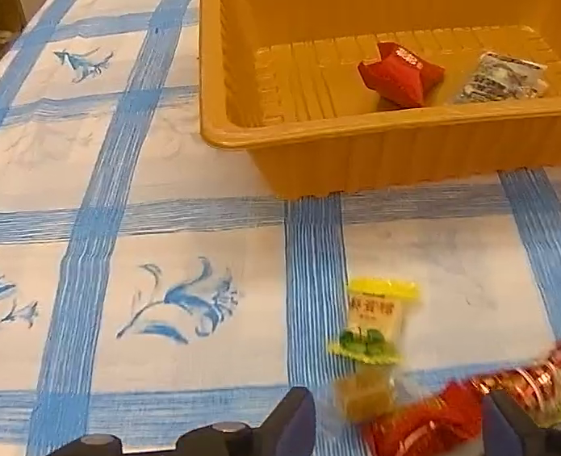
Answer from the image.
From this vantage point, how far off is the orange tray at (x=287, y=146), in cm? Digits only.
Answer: 27.6
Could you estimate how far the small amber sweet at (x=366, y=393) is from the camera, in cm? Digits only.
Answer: 21.9
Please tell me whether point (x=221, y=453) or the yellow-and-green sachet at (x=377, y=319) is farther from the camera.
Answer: yellow-and-green sachet at (x=377, y=319)
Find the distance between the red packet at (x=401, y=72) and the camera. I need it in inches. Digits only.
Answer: 13.4
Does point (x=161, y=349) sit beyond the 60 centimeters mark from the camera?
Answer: No
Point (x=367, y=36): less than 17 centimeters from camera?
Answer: No
